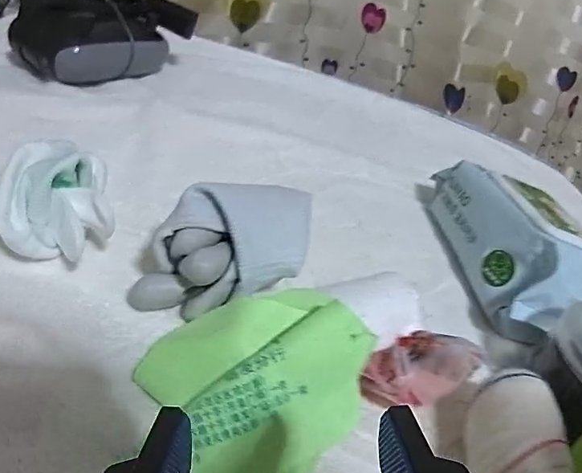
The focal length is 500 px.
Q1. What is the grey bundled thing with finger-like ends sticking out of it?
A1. A rolled-up grey glove

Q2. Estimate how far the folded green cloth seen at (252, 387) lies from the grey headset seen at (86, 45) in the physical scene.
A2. 32.1 centimeters

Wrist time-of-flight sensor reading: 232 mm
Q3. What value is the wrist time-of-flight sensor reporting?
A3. 232 mm

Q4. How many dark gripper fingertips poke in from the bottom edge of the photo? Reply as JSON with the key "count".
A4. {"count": 2}

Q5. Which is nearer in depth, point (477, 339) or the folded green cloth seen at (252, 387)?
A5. the folded green cloth seen at (252, 387)

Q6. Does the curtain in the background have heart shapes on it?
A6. Yes, it does

